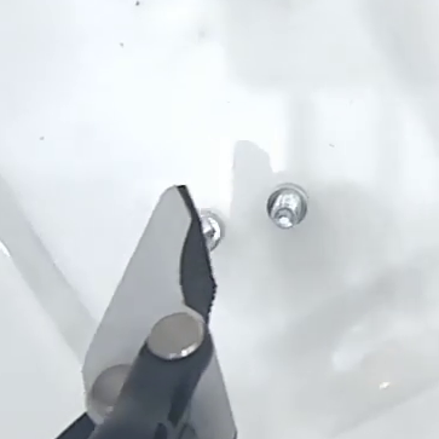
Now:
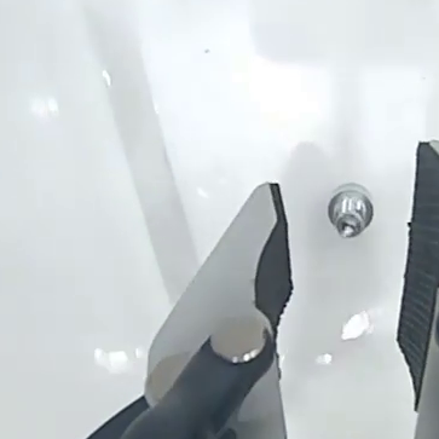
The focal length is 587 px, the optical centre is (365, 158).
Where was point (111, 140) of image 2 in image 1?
out of view
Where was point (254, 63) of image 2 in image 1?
[85, 137]
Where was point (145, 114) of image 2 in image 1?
[9, 208]
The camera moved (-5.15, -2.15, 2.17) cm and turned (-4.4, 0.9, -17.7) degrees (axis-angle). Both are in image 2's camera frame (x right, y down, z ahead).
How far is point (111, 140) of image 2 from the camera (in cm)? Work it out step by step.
Match in image 1: out of view, so can't triangulate
Depth ~ 15.9 cm
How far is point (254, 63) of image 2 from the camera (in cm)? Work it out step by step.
Match in image 1: (85, 137)
Lens distortion: small
Corrected for the turn = (85, 137) rotated by (4.4, -0.9, 17.7) degrees = (98, 5)
Disparity in x = 98 - 254 = -156 px
Pixels from centre = 98 - 365 = -267 px
Depth = (focal length * move right - pixels from centre * move ahead) / disparity = (587 * (-5.15) - (-267) * 2.17) / (-156) = (-3023.05 - (-579.39)) / (-156) = -2443.66 / (-156) = 15.7 cm
